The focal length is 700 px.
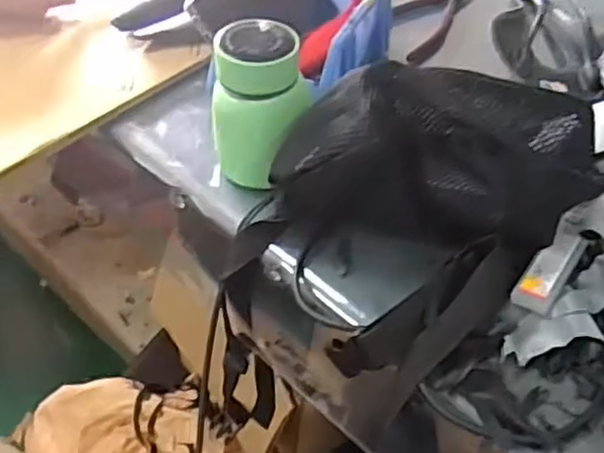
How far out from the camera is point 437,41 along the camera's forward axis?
28.68 inches

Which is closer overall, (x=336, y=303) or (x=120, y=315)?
(x=336, y=303)

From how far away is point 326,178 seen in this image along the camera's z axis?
19.11 inches

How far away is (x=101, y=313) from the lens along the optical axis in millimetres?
1435

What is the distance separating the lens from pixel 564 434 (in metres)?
0.414

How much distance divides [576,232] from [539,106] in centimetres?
9.1

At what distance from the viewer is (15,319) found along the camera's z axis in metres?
1.629

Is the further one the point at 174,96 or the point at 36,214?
the point at 36,214

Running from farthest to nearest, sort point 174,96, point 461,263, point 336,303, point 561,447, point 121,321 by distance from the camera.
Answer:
1. point 121,321
2. point 174,96
3. point 336,303
4. point 461,263
5. point 561,447

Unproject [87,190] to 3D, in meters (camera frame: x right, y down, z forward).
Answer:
(-0.465, -0.078, 1.510)

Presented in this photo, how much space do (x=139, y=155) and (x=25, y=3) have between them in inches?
11.32

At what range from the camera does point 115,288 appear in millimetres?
1447

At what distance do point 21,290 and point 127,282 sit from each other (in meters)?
0.394

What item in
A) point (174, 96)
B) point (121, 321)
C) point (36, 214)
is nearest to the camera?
point (174, 96)

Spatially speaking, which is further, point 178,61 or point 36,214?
point 36,214

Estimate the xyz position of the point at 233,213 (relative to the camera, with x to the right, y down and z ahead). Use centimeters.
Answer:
(-5.6, -1.1, 57.2)

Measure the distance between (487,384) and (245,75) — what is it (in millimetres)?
282

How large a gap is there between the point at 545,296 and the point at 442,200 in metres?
0.094

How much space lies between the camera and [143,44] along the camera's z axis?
732 millimetres

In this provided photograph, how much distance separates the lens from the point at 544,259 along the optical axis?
0.493m

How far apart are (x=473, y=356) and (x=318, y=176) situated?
0.517 feet

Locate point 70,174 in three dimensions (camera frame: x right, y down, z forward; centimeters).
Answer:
(-50.4, -11.4, 151.2)

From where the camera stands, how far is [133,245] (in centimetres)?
145.2
